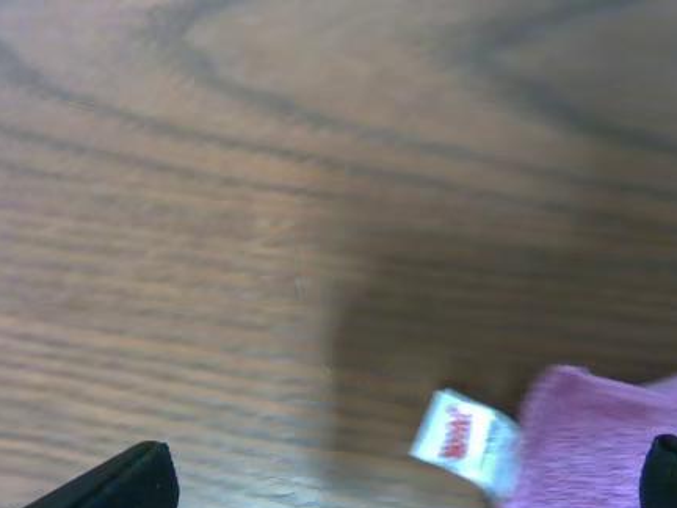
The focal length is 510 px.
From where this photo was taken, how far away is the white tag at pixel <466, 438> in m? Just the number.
0.152
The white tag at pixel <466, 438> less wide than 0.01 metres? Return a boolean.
false
